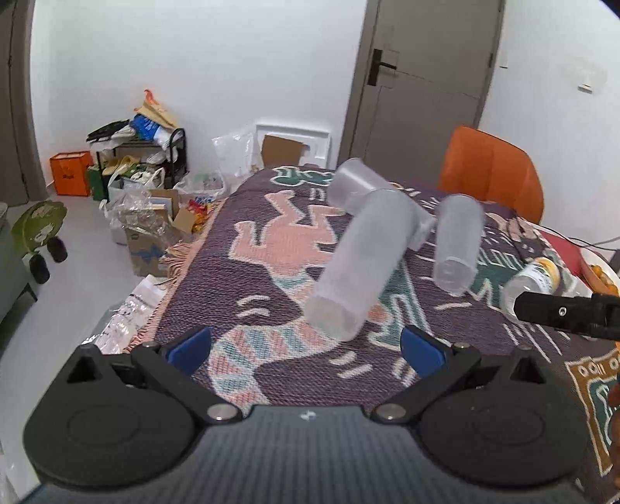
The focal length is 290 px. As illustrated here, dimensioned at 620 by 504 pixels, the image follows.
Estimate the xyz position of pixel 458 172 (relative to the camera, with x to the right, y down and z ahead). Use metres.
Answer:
(0.440, -0.251, 0.732)

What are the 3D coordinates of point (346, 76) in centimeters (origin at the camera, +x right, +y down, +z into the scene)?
(22.2, -102.3, 138.5)

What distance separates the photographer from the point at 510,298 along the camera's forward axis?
286 mm

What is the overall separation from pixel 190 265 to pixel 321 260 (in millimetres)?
150

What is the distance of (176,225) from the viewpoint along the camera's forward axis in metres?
1.131

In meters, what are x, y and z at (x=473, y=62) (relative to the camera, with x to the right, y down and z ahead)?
(1.004, -1.184, 1.218)

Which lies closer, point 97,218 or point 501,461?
point 501,461

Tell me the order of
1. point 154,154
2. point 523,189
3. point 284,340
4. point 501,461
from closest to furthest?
point 501,461 < point 284,340 < point 523,189 < point 154,154

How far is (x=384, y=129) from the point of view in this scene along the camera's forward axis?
1552 mm

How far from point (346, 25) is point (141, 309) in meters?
1.635

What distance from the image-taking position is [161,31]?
1148 mm

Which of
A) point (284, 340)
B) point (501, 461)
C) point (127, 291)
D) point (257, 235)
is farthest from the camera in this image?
point (127, 291)

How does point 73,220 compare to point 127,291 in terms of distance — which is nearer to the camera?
point 127,291

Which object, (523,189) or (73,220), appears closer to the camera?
(523,189)

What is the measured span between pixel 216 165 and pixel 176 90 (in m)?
0.571

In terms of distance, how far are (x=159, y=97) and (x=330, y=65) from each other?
105.6 centimetres

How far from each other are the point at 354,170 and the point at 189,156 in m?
1.625

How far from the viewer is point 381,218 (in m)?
0.301

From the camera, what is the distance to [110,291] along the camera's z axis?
111.9cm

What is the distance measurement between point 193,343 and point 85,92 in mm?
2263

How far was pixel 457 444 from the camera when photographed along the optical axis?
0.043 m

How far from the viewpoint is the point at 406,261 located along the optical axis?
13.97 inches

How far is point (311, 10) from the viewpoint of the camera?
113.9 centimetres
